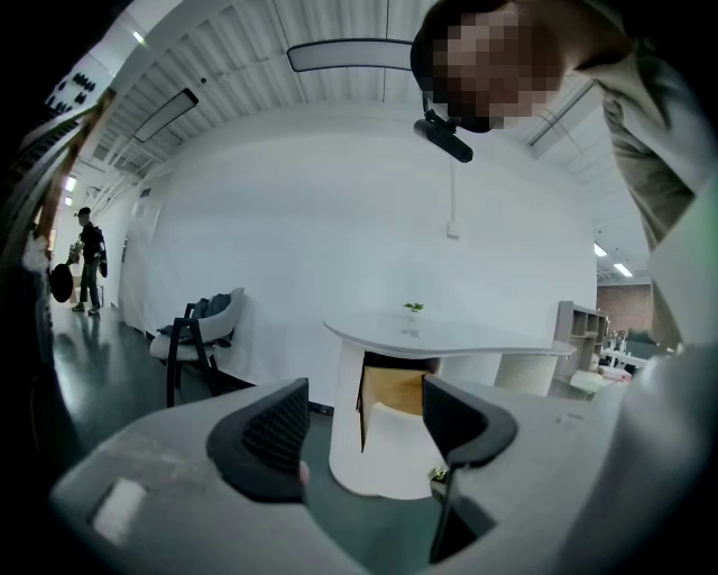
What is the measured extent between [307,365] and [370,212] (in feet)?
3.377

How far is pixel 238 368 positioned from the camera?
39.55 inches

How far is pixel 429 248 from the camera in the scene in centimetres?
96.4

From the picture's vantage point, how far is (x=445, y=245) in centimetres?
96.0

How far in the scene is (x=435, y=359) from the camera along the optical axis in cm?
50.1

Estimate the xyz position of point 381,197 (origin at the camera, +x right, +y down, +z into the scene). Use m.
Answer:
(0.124, -0.585, 0.982)

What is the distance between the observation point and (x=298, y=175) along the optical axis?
1011mm

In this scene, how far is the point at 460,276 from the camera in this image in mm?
953

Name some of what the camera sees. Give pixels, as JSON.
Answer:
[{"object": "distant person", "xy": [89, 259]}, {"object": "open drawer", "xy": [395, 388]}, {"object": "chair", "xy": [203, 331]}]

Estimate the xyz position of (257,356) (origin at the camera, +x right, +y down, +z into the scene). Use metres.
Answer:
(-0.713, 0.455, 1.000)

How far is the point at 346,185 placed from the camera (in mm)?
994

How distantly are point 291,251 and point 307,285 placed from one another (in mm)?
251

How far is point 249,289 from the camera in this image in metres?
1.010

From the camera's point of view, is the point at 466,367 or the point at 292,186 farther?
the point at 292,186

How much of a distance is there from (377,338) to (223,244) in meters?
1.313

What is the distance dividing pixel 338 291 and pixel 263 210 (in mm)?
789

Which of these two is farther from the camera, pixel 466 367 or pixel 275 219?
pixel 275 219
